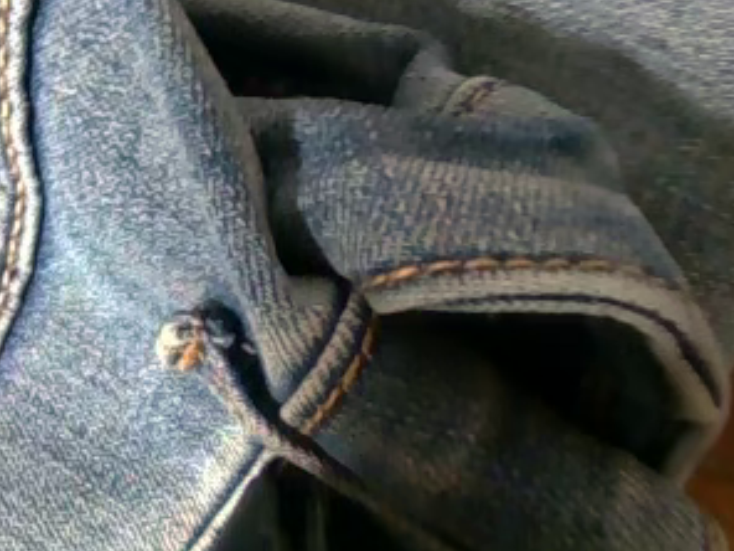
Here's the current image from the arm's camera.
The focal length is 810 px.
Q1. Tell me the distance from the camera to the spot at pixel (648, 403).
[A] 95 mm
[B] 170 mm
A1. A

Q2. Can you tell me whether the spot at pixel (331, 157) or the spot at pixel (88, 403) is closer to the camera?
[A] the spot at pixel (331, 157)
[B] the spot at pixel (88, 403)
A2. A

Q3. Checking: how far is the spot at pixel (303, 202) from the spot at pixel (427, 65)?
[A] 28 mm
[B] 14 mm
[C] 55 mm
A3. A

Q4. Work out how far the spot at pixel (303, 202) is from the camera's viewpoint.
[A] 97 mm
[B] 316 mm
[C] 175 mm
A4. A

